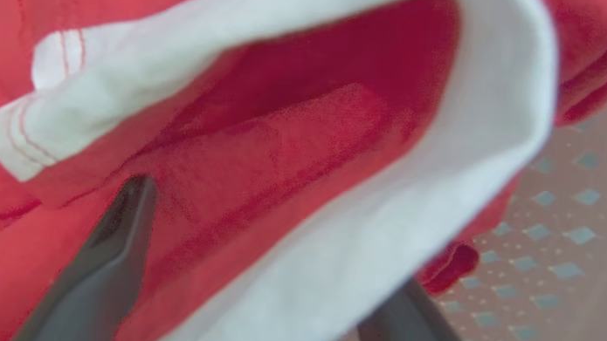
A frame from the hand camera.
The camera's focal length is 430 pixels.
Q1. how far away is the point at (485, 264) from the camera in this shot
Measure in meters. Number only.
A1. 0.162

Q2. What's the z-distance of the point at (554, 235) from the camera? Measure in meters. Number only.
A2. 0.148

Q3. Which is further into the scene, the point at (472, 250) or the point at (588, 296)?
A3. point at (472, 250)

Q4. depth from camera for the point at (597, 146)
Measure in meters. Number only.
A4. 0.142

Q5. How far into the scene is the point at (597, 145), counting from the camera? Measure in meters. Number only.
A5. 0.142

